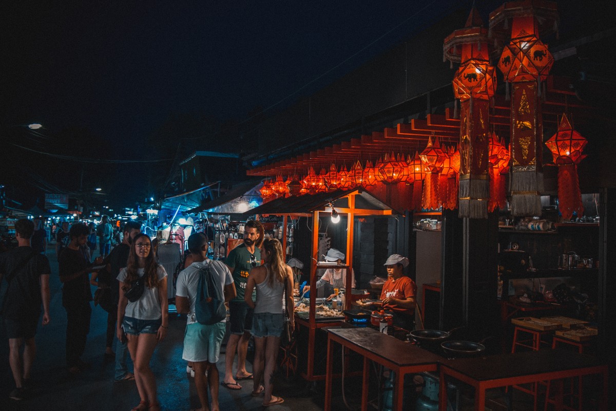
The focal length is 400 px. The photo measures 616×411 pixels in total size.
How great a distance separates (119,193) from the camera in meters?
58.5

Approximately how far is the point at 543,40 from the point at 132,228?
23.4 feet

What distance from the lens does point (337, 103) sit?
1108 centimetres

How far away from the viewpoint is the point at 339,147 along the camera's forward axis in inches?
333

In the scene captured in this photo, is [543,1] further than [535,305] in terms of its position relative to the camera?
No

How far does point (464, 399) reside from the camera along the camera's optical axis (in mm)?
6160

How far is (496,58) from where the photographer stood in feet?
18.1

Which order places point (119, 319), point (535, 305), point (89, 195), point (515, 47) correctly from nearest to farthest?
point (515, 47) < point (119, 319) < point (535, 305) < point (89, 195)

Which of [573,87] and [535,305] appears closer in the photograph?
[573,87]

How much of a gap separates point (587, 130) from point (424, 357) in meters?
3.70

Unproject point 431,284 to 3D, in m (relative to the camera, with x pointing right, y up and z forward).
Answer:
(3.06, -1.95, 9.83)

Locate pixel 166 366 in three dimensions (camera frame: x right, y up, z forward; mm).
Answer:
(-2491, -2834, 6992)

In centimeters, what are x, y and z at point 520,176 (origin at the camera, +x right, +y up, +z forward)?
(211, 29, 395)

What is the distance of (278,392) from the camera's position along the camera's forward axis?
6.20 m

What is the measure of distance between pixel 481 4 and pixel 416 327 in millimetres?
6914

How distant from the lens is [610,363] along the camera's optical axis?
16.0 ft

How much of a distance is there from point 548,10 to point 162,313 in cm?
547

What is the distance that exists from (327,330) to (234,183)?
12.4 metres

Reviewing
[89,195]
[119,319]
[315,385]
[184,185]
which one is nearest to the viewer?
[119,319]

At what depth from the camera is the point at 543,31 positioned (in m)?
4.22

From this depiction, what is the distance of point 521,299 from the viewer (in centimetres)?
838

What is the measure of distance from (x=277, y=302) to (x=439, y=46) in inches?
211

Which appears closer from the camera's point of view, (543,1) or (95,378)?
(543,1)
